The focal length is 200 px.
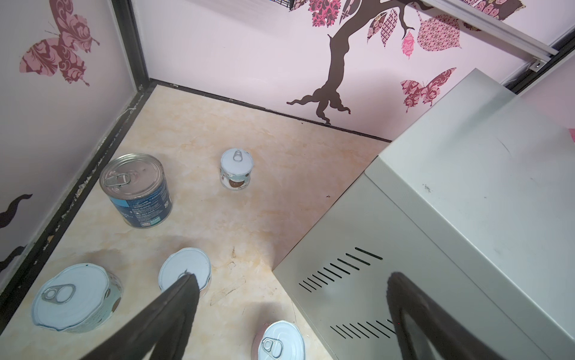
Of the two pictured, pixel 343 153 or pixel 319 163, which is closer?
pixel 319 163

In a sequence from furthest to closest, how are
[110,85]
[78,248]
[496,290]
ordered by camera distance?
[110,85], [78,248], [496,290]

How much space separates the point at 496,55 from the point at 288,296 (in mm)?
930

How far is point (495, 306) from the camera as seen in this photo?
0.444 ft

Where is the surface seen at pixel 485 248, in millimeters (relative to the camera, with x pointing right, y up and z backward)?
(127, -48, -131)

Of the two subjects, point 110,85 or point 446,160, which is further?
point 110,85

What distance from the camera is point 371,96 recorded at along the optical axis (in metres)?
0.743

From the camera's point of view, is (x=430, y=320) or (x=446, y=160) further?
(x=446, y=160)

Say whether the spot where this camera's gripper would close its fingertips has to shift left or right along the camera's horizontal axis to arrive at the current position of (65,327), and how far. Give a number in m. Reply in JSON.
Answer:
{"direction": "left", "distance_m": 0.278}

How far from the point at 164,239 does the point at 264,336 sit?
247 millimetres

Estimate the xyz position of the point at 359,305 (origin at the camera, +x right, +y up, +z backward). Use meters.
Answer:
(0.084, -0.153, -0.246)

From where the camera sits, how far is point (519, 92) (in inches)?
27.54

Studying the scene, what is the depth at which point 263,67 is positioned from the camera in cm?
63.7

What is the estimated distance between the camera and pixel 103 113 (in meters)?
0.498

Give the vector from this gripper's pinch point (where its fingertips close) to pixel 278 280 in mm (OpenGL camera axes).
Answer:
(-23, -155, -312)

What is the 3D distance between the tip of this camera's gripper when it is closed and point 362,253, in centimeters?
13.8

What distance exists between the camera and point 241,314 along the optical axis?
360 mm

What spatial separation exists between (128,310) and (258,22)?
2.139 ft

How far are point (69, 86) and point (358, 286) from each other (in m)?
0.610

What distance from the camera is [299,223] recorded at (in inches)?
19.61

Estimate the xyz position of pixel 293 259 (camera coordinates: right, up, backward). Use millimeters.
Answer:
(4, -133, -325)

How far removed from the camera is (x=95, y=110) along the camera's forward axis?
47.3cm

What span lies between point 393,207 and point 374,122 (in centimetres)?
75.2

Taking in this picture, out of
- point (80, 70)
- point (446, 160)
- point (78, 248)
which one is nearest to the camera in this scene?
point (446, 160)

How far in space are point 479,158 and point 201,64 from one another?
0.687 metres

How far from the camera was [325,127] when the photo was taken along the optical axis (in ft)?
2.490

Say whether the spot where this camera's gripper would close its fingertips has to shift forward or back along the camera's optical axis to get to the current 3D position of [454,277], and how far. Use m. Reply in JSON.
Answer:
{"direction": "forward", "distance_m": 0.053}
